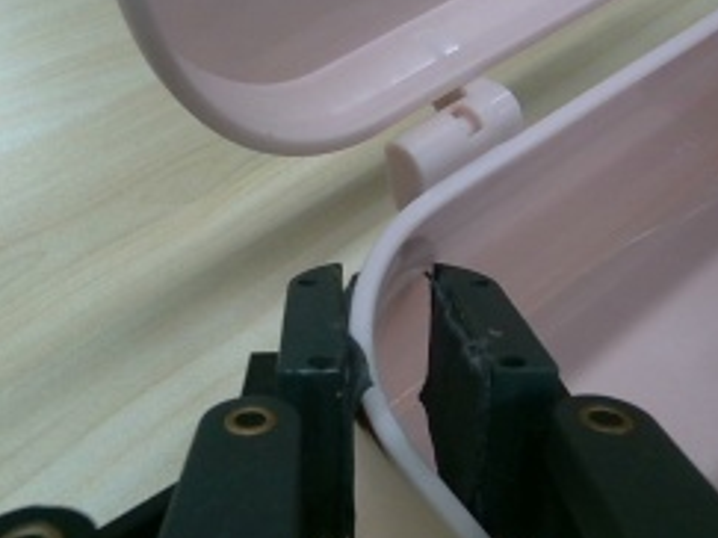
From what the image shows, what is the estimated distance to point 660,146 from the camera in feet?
0.594

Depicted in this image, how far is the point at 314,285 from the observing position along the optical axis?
3.94 inches

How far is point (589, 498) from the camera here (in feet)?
0.201

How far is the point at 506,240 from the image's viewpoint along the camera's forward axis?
0.161 metres

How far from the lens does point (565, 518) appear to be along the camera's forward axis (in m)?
0.070

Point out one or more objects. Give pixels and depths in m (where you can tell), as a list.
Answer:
- white hinge lug (459, 131)
- pink plastic box (669, 285): 0.231 m

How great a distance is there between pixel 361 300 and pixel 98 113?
200 millimetres

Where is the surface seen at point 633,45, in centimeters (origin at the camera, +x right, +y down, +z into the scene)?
(12.5, -10.1, 29.5)

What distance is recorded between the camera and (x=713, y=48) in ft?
0.455

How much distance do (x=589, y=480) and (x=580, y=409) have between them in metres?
0.012

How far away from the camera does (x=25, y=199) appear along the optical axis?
229 mm

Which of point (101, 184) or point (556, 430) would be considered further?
point (101, 184)

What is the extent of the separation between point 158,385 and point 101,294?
1.54 inches

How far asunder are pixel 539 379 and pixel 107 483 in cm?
15.6

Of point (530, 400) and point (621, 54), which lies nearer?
point (530, 400)

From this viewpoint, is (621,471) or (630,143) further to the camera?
(630,143)

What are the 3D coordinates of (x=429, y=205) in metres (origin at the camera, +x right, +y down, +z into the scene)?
(0.011, -0.010, 0.097)

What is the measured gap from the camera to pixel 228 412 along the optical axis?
7.2cm
